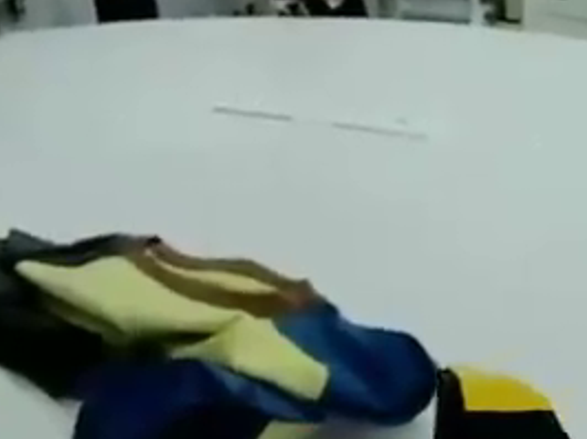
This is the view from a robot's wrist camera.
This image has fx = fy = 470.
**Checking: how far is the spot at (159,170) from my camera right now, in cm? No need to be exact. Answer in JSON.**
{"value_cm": 48}

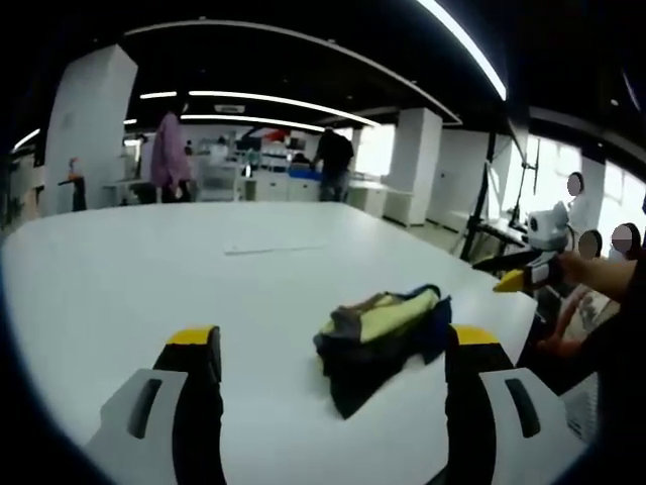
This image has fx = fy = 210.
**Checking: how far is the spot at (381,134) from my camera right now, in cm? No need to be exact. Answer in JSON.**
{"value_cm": 495}

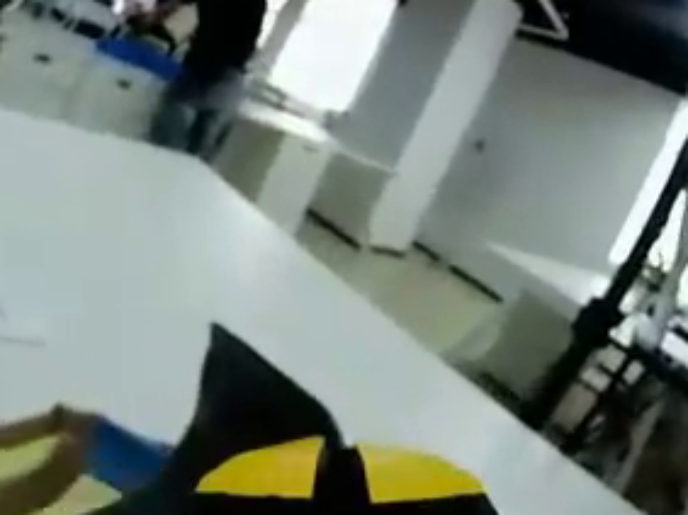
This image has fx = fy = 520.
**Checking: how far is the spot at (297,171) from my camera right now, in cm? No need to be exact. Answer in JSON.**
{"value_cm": 299}

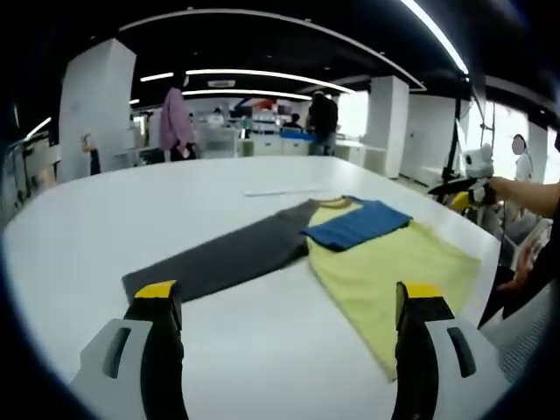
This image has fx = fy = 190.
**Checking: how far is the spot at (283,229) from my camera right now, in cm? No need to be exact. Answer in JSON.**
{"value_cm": 36}

